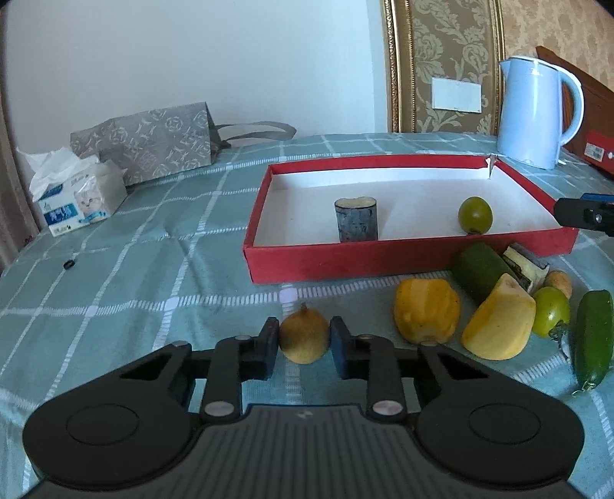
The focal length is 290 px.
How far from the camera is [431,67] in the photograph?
58.0 centimetres

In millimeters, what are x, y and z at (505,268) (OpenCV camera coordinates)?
(136, 9, 161)

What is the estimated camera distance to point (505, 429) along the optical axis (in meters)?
0.044

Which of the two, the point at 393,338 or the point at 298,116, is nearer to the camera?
the point at 393,338

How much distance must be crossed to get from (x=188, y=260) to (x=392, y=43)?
2.200 feet

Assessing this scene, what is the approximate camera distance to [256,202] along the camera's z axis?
0.850ft

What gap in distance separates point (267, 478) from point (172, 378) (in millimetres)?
43

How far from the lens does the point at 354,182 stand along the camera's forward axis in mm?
350

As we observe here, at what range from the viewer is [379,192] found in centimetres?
32.2

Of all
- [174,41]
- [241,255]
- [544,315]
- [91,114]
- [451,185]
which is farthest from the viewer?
[91,114]

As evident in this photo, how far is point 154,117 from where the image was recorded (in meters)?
0.407

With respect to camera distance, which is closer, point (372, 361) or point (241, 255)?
point (372, 361)

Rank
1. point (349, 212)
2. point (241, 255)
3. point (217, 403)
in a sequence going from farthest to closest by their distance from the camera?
1. point (241, 255)
2. point (349, 212)
3. point (217, 403)

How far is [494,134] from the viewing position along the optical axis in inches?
27.13

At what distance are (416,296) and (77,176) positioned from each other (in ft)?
1.485

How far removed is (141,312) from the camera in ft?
0.643

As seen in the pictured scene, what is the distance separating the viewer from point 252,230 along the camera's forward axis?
22.3cm

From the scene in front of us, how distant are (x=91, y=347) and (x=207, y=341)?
10.2cm

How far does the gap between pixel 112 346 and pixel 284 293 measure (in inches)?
5.38

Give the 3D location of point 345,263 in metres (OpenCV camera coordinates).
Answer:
(0.028, 0.005, 0.199)

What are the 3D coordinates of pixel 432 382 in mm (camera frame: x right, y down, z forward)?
(37, 37, 73)

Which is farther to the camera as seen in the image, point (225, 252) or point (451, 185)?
point (451, 185)

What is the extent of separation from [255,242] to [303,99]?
0.617m
